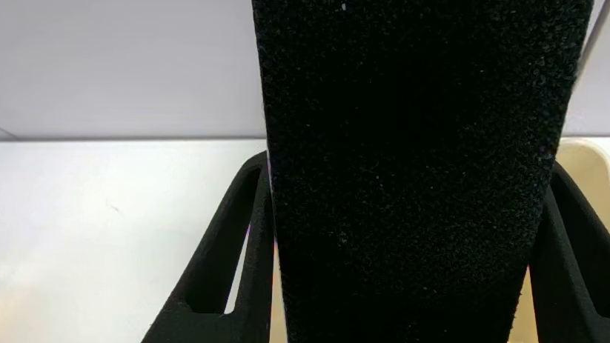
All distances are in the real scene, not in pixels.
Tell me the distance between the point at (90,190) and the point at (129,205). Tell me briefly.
~3.7 cm

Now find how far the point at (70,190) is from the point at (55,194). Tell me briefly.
About 1.2 cm.

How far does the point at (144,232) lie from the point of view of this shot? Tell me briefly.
Depth: 34.1 cm.

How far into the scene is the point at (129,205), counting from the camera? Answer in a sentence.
Its depth is about 35.3 cm.

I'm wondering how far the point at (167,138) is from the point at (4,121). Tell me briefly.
approx 12.2 cm

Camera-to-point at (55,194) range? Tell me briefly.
Somewhere near 37.4 cm.

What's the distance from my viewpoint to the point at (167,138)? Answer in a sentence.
That's 37.1 cm.

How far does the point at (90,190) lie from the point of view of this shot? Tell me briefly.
Close to 36.7 cm.

